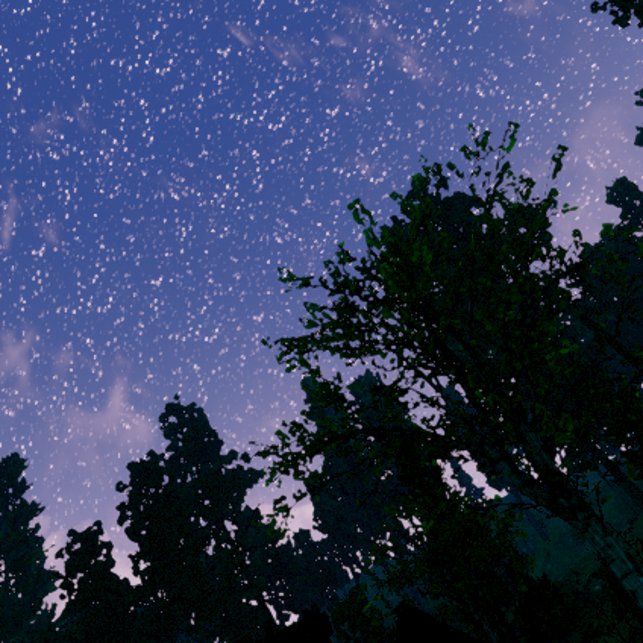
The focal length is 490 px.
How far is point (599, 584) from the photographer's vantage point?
62.2 metres

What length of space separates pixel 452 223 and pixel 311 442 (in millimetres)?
69487

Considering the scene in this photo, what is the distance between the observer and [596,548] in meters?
11.8

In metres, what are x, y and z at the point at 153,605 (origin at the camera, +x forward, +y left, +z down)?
(69.35, 23.62, 39.51)

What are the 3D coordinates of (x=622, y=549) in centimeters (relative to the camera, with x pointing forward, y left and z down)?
(1154, -672, 509)

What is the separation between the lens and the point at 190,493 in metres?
74.1

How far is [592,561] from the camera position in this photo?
6925 centimetres

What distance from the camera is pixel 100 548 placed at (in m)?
66.3

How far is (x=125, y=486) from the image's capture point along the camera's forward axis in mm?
73678

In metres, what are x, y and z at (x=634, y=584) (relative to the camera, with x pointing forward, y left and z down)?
(11.14, -6.71, 5.63)

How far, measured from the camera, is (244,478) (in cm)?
8061

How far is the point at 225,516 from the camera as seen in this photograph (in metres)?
81.2

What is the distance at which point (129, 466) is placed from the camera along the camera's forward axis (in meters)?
73.5
